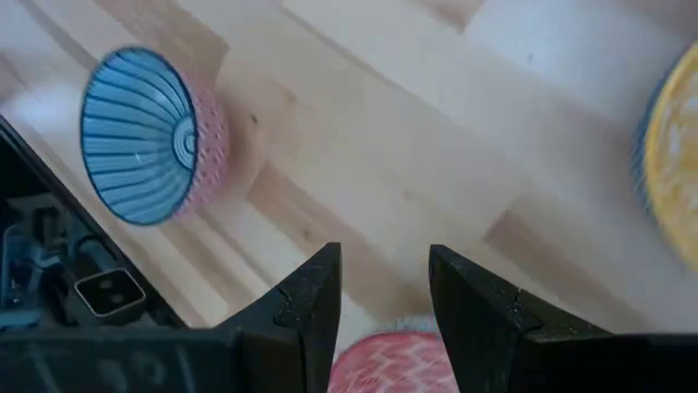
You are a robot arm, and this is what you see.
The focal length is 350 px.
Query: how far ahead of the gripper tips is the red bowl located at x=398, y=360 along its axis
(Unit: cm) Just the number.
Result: 3.8
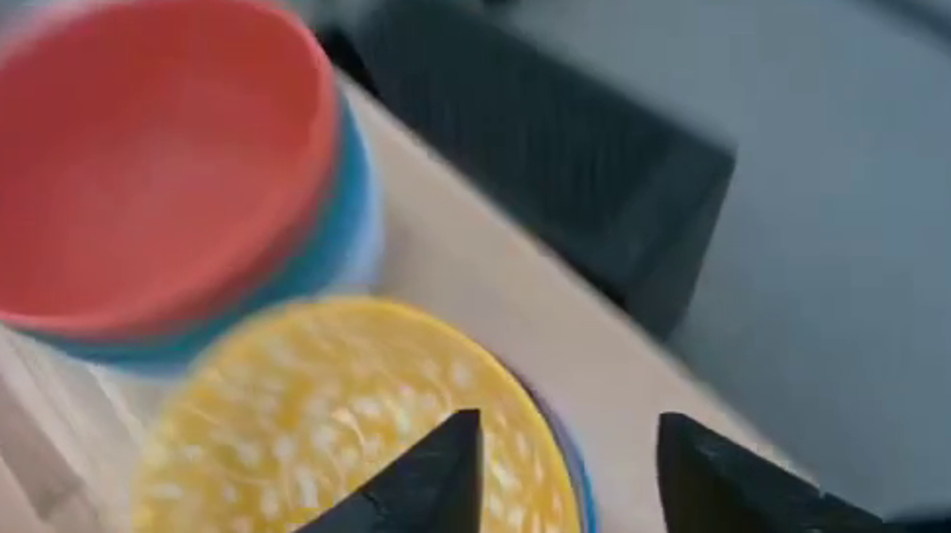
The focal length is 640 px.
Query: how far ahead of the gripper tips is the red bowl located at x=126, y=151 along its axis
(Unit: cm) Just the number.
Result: 17.5
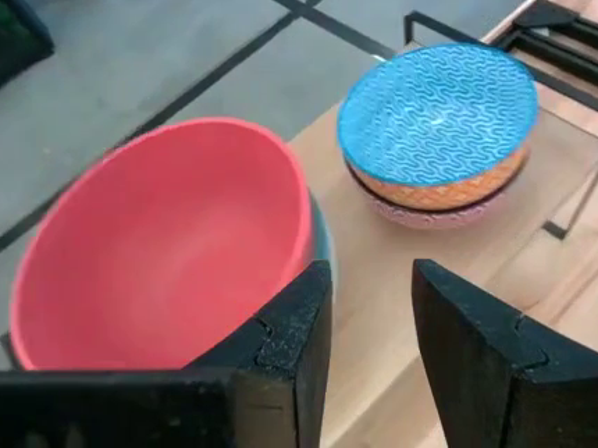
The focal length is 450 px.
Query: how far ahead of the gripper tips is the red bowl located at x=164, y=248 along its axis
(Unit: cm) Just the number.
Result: 15.5
